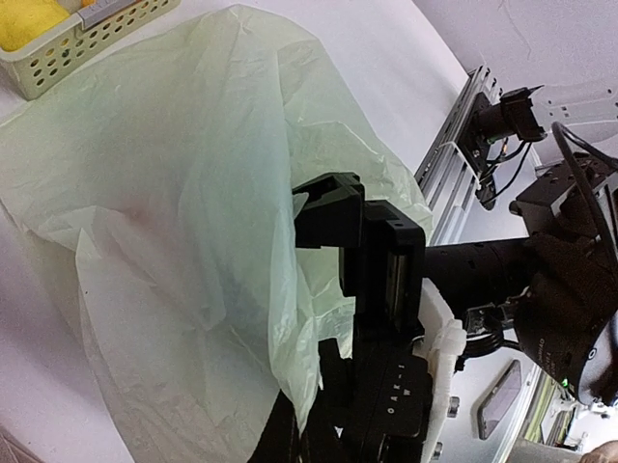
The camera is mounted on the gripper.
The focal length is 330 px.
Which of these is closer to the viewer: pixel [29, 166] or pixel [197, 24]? pixel [29, 166]
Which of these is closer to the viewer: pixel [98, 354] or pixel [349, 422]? pixel [349, 422]
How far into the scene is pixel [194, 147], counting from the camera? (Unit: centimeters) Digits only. 25.2
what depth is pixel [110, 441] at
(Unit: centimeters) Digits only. 20.7
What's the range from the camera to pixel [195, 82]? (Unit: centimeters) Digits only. 26.0
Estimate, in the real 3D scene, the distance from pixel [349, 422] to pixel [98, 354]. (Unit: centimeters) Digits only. 22.3
